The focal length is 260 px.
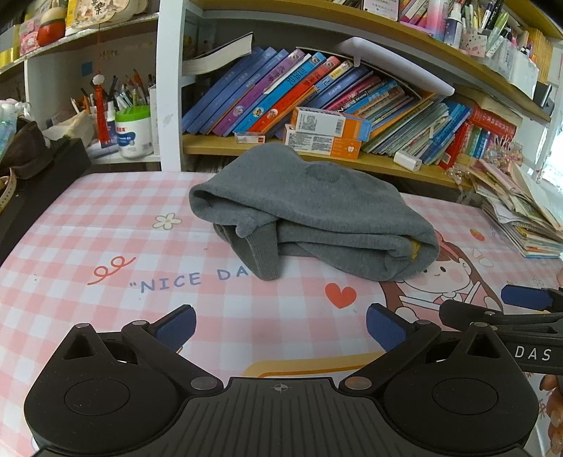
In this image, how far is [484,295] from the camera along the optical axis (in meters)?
0.282

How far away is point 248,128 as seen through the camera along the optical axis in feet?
1.564

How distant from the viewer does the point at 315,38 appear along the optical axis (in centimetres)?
41.9

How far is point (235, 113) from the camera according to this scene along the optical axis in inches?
17.90

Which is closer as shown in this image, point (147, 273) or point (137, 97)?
point (147, 273)

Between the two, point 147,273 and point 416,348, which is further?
point 147,273

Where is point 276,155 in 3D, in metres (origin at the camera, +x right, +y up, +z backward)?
(-0.007, 0.116, -0.338)

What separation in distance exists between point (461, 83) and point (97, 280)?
0.845 metres

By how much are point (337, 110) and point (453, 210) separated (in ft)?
1.042

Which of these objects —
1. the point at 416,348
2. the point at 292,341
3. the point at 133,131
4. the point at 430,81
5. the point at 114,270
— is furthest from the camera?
the point at 133,131

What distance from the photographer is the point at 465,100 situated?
18.92 inches

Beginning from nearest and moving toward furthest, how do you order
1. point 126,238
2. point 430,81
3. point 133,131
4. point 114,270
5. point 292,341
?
point 292,341
point 114,270
point 126,238
point 430,81
point 133,131

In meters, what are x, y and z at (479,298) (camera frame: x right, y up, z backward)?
(0.266, -0.076, -0.276)

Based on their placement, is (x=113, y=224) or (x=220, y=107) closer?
(x=113, y=224)

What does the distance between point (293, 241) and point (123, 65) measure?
69.0 centimetres

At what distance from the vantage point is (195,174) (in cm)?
43.0

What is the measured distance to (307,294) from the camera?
259 millimetres

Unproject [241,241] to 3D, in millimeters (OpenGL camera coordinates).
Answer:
(-42, 2, -272)

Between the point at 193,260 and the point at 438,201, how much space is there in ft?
1.619

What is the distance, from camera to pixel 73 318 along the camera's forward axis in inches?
7.40

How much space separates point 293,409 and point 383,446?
2.2 cm

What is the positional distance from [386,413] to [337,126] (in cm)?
46.4

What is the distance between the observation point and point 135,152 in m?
0.454
